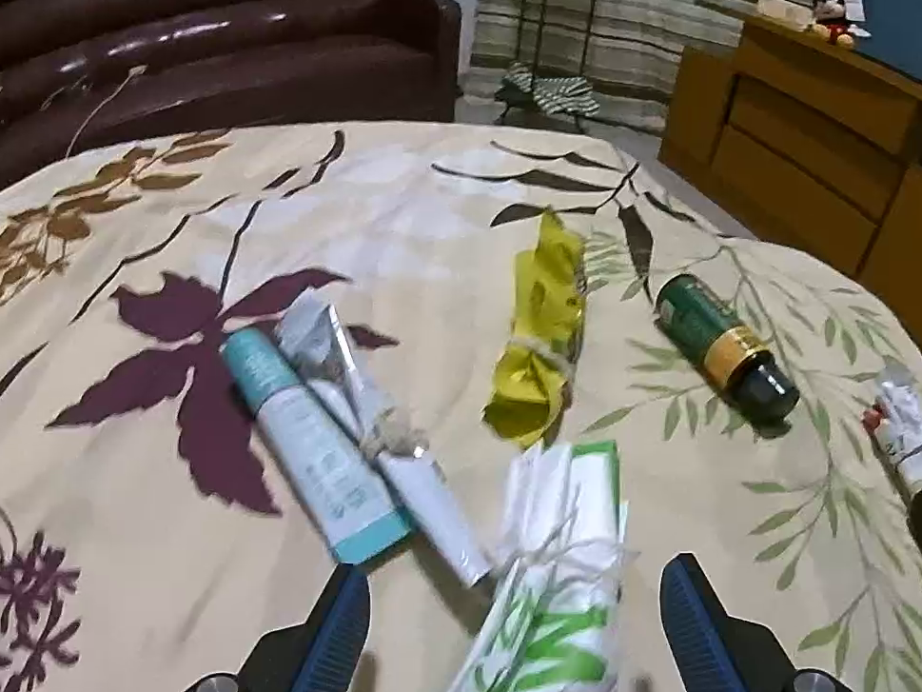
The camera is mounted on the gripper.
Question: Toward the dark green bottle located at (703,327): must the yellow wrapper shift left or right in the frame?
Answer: Right

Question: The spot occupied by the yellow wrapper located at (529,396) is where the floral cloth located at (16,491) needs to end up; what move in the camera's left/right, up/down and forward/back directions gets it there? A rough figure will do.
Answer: 17cm to the right, then 3cm up, then 4cm forward

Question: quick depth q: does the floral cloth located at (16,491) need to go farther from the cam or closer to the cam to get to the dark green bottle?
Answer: Farther

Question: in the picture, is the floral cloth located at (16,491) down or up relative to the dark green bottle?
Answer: Down

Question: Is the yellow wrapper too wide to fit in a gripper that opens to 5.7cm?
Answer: No

